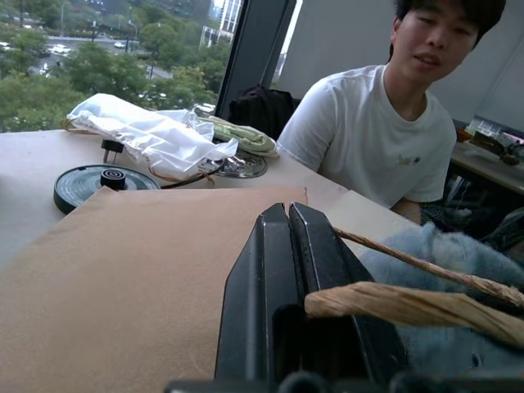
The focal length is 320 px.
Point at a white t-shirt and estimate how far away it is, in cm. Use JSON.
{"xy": [346, 133], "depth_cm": 77.7}
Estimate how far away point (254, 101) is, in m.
0.913
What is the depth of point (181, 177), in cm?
44.9
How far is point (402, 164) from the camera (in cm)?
80.2
